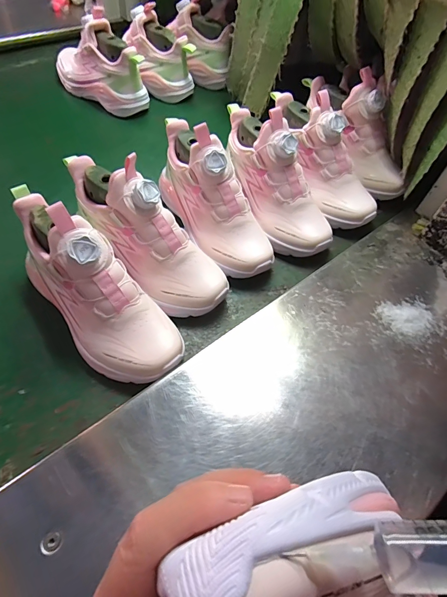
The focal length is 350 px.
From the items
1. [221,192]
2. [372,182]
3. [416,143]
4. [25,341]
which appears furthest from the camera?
[372,182]

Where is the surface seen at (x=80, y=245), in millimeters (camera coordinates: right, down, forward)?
(-128, -48, 314)

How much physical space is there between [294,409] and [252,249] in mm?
201

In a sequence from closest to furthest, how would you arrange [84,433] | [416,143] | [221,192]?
[84,433] < [221,192] < [416,143]

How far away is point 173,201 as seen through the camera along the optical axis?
0.494 meters

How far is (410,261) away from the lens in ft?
1.525

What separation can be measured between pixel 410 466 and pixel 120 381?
28.5 cm

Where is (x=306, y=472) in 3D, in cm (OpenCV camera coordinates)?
(7.2, 15.1, 30.3)

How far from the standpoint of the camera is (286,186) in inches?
18.23

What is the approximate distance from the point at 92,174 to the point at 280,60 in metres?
0.376

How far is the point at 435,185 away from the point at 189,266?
14.26 inches

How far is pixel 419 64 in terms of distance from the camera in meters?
0.434

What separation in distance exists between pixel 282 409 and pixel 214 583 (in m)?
0.240

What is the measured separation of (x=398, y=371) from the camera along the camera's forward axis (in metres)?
0.366

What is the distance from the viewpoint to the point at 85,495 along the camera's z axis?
0.281 meters

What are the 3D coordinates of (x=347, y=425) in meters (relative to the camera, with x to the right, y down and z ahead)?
(0.117, 0.119, 0.329)

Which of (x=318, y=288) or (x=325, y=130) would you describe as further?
(x=325, y=130)

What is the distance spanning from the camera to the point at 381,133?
0.537 m

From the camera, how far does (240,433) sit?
318mm

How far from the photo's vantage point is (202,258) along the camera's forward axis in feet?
1.355

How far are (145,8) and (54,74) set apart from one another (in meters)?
0.229

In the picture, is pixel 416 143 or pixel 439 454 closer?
pixel 439 454

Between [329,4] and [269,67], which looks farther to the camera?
[269,67]
